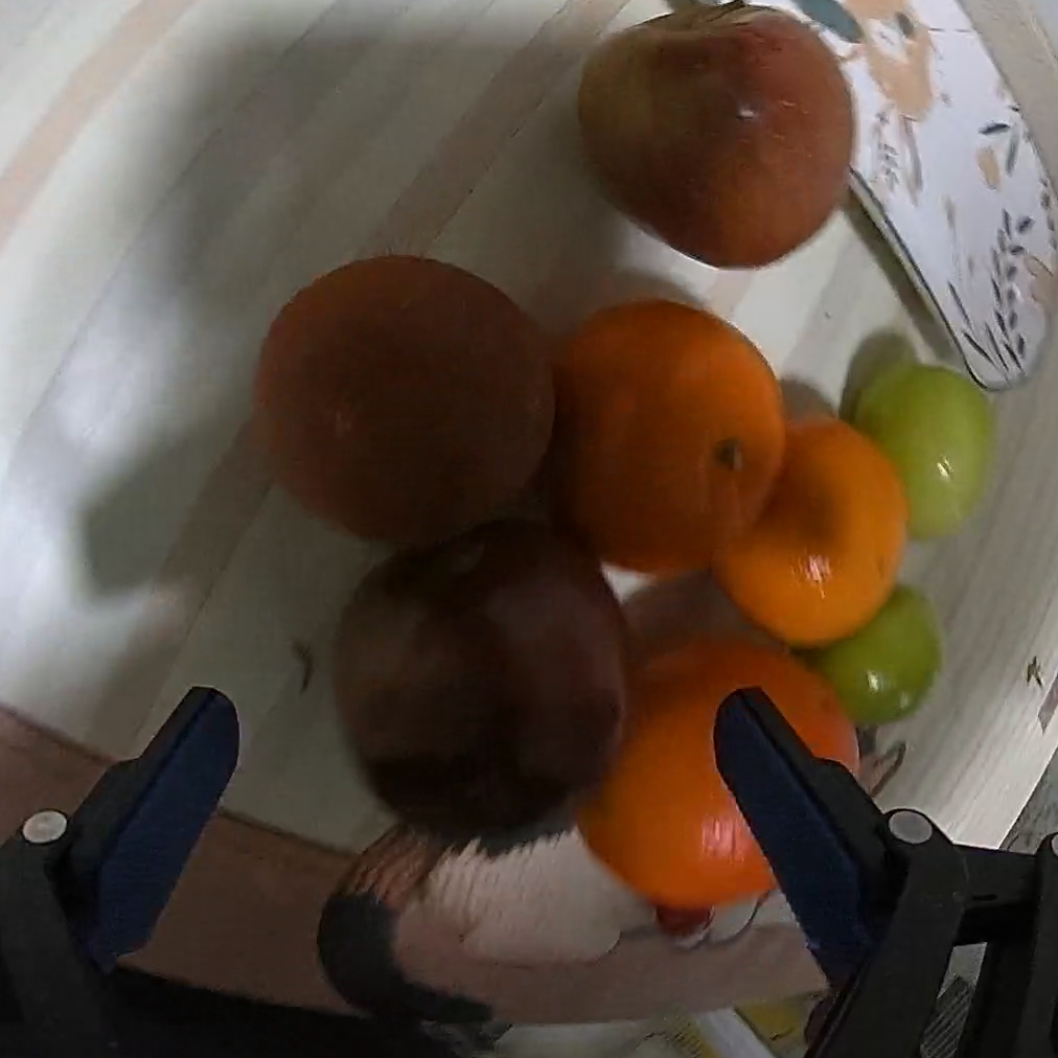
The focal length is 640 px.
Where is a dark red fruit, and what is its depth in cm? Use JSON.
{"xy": [480, 671], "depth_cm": 10.7}
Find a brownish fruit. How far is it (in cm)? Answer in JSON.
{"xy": [407, 399], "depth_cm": 9.4}
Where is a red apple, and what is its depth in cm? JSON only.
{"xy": [720, 133], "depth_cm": 9.4}
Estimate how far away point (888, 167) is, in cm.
16.7
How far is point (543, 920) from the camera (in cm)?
19.7
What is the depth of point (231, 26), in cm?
10.5
